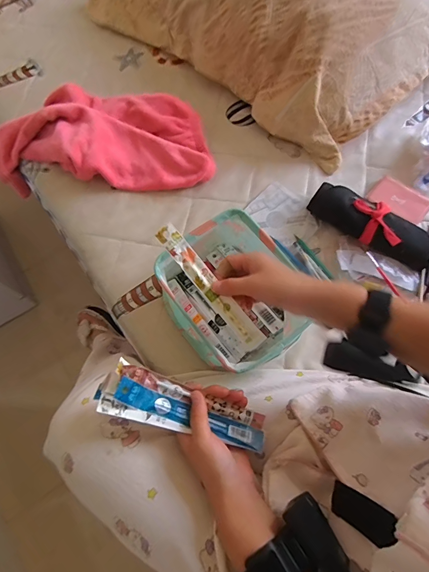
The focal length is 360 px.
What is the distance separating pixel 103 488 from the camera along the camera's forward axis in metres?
0.359

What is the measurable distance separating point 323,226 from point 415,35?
0.387m

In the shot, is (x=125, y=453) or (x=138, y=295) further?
(x=138, y=295)

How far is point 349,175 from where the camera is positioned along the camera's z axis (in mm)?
693

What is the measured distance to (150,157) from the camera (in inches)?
26.88

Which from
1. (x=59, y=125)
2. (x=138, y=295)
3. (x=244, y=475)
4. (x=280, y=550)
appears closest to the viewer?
(x=280, y=550)

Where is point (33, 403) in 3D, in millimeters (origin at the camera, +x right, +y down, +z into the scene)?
(-609, 395, 1201)

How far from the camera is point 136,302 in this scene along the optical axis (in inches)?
23.92

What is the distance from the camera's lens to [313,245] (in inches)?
24.85

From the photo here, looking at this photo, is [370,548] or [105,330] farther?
[105,330]

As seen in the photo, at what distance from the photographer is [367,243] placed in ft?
1.972

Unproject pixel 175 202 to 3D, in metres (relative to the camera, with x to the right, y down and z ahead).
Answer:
(-0.074, -0.157, 0.680)

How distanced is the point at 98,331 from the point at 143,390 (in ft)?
1.566

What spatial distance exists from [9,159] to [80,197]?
18.2 cm

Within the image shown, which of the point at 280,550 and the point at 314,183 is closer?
the point at 280,550

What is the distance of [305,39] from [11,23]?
70.4cm

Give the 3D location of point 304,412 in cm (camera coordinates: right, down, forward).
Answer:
(10.5, 14.7, 41.7)

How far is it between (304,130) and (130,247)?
383 millimetres

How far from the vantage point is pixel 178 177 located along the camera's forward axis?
2.188 feet

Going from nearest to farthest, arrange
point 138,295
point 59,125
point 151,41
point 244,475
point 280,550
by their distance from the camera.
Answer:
point 280,550 → point 244,475 → point 138,295 → point 59,125 → point 151,41

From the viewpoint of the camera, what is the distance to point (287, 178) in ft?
2.259

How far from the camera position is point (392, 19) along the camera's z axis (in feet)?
2.093

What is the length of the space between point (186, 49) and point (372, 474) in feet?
2.772
